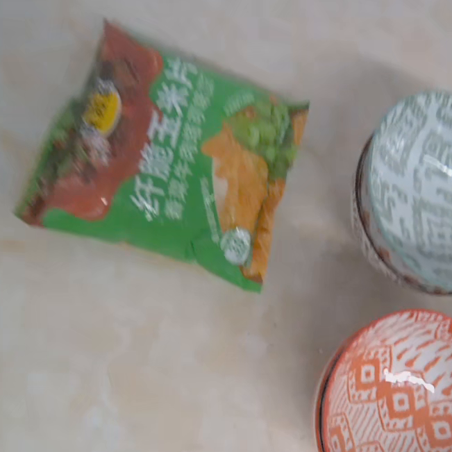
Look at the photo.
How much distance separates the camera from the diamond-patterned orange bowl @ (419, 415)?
0.282 meters
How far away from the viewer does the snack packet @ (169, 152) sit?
0.261 meters
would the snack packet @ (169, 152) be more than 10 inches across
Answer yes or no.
No
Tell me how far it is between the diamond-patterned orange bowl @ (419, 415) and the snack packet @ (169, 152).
0.205 meters
